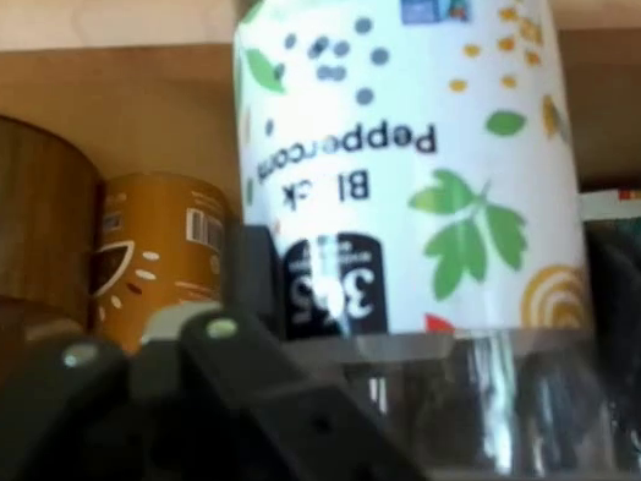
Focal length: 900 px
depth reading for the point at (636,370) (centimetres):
14.3
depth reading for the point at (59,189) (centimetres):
27.4
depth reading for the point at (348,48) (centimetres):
15.1
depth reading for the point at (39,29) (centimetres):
22.3
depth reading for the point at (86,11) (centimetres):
22.5
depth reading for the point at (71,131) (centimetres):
27.1
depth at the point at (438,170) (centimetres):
14.5
